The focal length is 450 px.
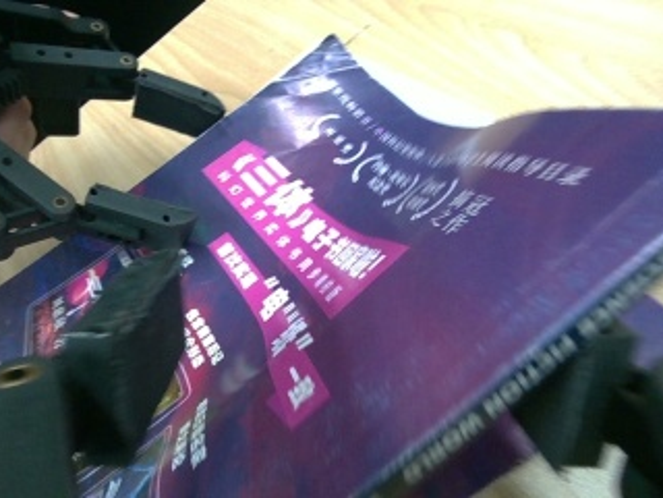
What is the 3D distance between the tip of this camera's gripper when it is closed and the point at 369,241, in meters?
0.043

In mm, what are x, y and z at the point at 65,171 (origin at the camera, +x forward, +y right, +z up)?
(286, -179, 52)

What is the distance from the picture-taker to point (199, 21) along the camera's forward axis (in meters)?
0.324

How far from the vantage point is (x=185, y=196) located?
0.626 feet

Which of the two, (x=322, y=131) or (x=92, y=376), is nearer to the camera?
(x=92, y=376)

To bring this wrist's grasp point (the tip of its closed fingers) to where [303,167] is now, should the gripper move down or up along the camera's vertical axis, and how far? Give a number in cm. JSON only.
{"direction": "up", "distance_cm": 3.9}

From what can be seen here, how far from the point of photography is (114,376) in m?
0.064

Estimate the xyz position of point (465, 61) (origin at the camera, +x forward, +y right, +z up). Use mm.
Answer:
(228, 65, 92)

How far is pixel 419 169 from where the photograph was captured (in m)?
0.161

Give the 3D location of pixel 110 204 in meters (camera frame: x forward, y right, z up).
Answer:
(0.155, -0.080, 0.016)

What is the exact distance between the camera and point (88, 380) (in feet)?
0.209

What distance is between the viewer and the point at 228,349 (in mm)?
151

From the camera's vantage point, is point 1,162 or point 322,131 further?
point 322,131

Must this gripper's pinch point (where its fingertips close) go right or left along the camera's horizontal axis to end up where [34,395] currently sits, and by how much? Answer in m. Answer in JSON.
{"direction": "left", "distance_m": 0.037}

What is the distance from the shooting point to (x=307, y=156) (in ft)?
0.596

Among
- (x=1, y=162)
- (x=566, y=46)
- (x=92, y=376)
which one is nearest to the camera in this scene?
(x=92, y=376)

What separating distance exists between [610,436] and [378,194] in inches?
4.18

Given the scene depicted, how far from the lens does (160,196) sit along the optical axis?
196mm

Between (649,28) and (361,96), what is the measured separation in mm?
129

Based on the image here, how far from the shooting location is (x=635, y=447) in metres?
0.067

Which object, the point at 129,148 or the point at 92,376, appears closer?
the point at 92,376

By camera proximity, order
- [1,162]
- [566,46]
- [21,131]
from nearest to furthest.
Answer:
[1,162] → [21,131] → [566,46]

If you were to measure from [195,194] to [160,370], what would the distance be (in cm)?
12.2

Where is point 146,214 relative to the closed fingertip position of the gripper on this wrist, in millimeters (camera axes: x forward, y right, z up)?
(47, -66, 19)

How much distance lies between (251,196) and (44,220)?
0.076 meters

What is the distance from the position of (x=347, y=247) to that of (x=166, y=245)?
0.071 m

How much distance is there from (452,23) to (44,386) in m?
0.252
